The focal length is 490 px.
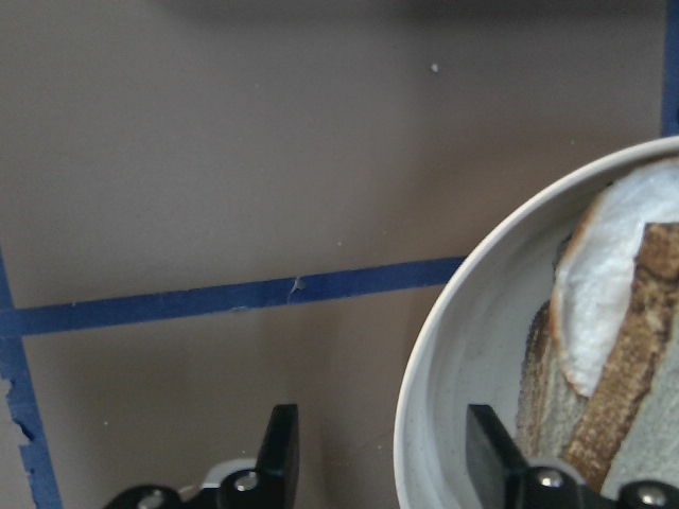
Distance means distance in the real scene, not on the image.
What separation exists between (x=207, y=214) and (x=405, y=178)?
0.225 ft

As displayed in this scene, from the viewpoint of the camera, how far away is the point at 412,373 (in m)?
0.15

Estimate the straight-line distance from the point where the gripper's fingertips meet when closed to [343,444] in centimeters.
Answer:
3.5

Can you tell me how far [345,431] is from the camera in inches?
7.41

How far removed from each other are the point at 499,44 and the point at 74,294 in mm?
166

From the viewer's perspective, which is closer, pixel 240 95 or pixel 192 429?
pixel 240 95

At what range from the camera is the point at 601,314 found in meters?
0.16

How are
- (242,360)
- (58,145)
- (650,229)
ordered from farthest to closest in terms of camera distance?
(242,360)
(58,145)
(650,229)

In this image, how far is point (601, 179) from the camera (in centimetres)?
15.4

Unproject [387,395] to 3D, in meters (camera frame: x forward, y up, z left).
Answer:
(0.187, -0.053, -0.017)

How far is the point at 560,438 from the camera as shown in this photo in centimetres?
17.5

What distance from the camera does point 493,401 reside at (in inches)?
7.24

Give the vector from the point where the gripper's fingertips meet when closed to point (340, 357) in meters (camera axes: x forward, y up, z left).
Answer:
(0.021, 0.020, 0.013)

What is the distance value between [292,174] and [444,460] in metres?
0.12

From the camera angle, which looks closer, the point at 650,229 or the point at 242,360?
the point at 650,229

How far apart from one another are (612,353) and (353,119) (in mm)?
109

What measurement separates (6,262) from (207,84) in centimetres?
8.9

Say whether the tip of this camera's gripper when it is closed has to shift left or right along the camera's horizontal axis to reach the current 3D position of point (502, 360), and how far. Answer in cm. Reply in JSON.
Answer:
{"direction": "right", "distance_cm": 4.6}

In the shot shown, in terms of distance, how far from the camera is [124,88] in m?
0.15

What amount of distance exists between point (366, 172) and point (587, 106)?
3.15 inches

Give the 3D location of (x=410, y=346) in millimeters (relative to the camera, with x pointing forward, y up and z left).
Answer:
(183, -33, -25)

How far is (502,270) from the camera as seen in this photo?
174mm

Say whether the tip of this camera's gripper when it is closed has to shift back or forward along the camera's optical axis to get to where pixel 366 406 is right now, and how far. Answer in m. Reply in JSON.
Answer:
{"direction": "forward", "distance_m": 0.027}

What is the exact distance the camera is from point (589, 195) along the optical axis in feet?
0.52

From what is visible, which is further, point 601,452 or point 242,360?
point 242,360

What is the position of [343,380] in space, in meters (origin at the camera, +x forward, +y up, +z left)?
(0.184, -0.046, 0.000)

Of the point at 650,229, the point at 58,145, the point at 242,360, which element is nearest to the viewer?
the point at 650,229
